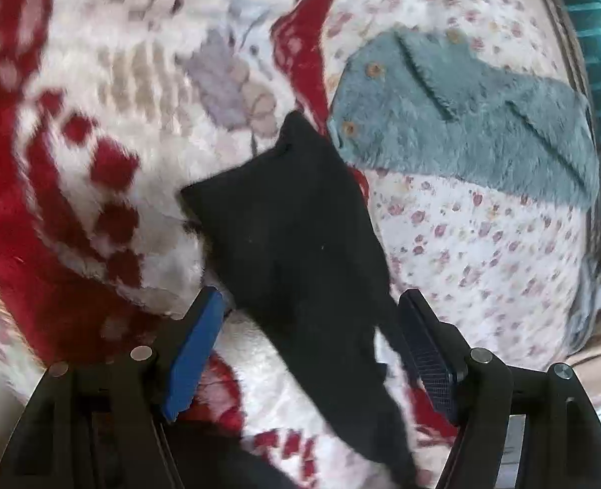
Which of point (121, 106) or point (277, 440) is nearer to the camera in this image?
point (121, 106)

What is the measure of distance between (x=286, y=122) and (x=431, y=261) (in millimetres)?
420

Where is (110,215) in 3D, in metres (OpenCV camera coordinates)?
(-0.101, -0.014, 0.141)

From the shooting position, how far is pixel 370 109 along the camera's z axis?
1.497 ft

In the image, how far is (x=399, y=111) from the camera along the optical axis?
1.485 feet

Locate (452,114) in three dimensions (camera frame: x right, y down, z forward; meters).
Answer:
(0.262, -0.220, 0.447)

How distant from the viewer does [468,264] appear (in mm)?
597

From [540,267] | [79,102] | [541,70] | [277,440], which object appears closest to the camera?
[79,102]

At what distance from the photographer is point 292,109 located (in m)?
0.341

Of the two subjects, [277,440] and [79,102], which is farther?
[277,440]

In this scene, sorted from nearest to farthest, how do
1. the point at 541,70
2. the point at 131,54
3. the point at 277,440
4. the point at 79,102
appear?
the point at 79,102
the point at 131,54
the point at 277,440
the point at 541,70

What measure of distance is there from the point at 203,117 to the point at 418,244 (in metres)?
0.477

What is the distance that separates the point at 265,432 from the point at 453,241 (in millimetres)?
524

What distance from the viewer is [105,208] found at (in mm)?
139

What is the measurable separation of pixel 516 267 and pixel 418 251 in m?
0.293

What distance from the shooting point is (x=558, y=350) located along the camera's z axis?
694 mm

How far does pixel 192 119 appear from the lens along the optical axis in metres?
0.196

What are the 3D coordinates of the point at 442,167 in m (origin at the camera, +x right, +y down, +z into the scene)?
(0.251, -0.133, 0.489)

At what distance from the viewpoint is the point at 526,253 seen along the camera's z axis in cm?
58.5

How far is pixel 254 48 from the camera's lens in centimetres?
30.0

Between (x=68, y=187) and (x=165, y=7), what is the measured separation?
174 millimetres

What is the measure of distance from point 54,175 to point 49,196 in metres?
0.011

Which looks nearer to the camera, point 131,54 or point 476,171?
point 131,54
